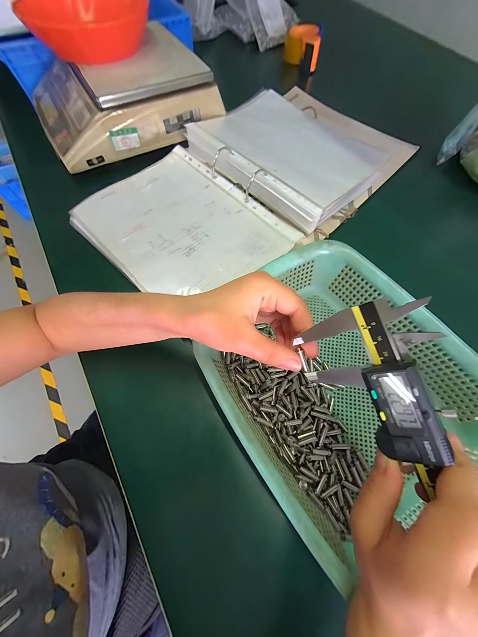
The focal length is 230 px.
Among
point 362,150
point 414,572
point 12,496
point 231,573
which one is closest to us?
point 414,572

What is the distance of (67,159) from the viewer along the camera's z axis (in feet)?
1.27

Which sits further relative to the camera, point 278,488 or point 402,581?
point 278,488

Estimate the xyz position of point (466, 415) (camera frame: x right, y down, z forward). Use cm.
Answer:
(23.9, 10.2, 24.0)

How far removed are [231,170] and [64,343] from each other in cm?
37.0

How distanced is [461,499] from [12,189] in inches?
66.44

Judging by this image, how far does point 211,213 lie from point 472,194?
0.53m

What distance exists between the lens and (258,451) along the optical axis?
20.4 centimetres

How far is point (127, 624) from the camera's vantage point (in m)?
0.27

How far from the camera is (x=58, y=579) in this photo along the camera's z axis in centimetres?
17.6

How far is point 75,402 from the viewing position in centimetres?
93.8

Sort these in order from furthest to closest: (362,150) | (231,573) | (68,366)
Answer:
(68,366) > (362,150) > (231,573)

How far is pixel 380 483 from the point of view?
0.14 metres

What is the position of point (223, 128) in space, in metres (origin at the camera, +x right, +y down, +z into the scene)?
(-0.029, -0.370, 0.444)

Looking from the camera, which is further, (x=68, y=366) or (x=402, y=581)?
(x=68, y=366)

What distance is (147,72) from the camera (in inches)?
15.15

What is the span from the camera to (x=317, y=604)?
215 mm

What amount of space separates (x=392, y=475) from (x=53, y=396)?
1156 millimetres

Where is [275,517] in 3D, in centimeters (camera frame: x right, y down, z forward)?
(3.8, 21.0, 24.1)

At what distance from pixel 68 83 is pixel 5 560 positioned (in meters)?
0.67

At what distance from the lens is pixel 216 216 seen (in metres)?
0.38

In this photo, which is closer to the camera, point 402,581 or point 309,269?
point 402,581

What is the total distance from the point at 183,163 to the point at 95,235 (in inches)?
8.14
